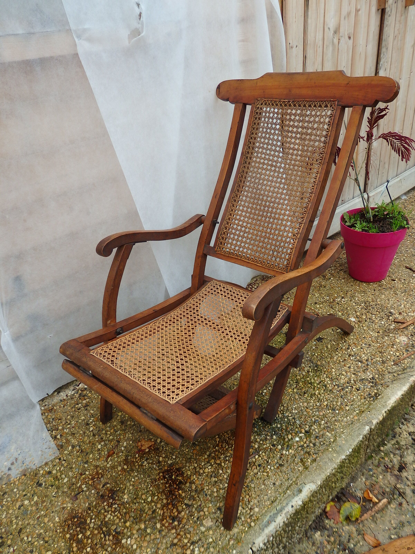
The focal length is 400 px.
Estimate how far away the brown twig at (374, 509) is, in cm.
115.8
